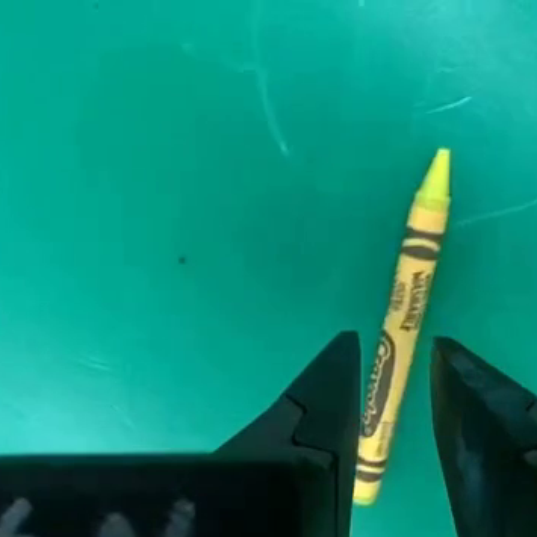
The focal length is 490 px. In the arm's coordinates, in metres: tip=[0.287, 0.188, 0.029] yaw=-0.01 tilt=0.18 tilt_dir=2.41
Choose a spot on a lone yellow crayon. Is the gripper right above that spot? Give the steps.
Lone yellow crayon: pixel (404, 304)
Going straight down, the gripper lands at: (389, 345)
Offset right in the picture ~ 0.004 m
Offset up in the picture ~ 0.010 m
Picture right, in the arm's axes = (cos(yaw), sin(yaw)) = (cos(-0.01), sin(-0.01)) = (1.000, -0.010)
Picture up, in the arm's axes = (-sin(yaw), cos(yaw)) = (0.010, 1.000)
Move = offset right * picture right + offset up * picture up = 0.004 * (1.000, -0.010) + 0.010 * (0.010, 1.000) = (0.004, 0.010) m
Target = tip + move = (0.287, 0.188) + (0.004, 0.010) = (0.291, 0.198) m
Length of the move = sqrt(0.004**2 + 0.010**2) = 0.011 m
Lined up (within 0.02 m)? 0.011 < 0.02, so yes
